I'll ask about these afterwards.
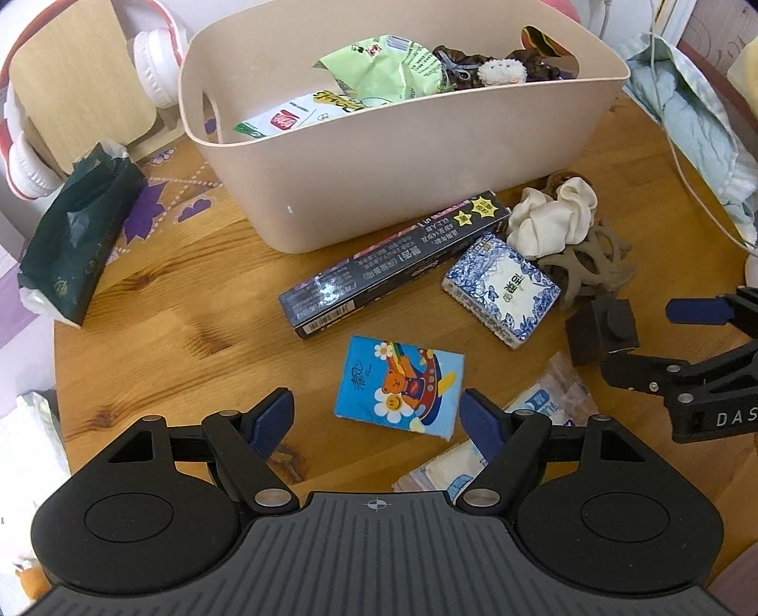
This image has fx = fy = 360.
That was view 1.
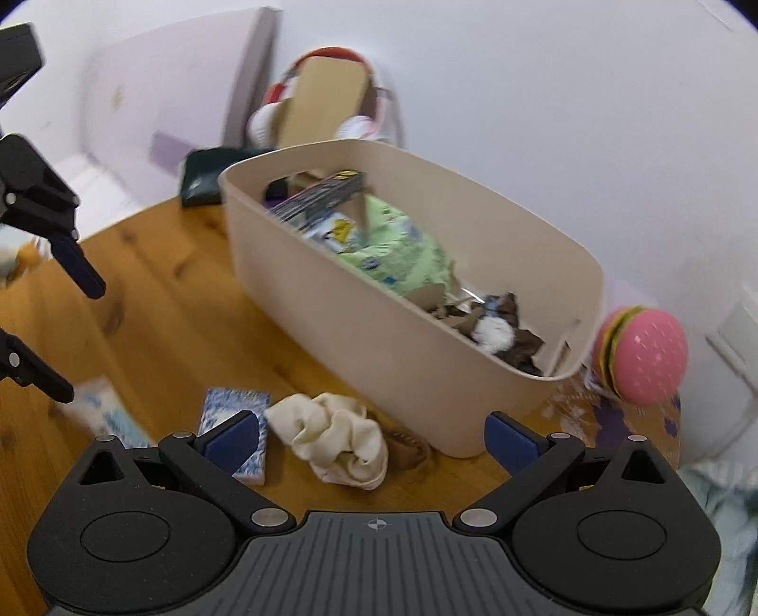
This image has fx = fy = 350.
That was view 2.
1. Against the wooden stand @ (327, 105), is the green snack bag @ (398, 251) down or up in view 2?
Down.
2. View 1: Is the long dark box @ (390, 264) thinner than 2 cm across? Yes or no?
No.
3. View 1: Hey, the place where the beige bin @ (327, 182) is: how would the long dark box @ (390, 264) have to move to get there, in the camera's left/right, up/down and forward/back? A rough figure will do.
3 cm to the left / 4 cm up / 4 cm back.
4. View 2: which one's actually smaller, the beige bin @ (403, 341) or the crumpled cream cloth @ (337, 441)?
The crumpled cream cloth.
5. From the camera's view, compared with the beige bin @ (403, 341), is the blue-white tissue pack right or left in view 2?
Left.
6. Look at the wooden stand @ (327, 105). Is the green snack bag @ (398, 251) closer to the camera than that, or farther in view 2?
Closer.
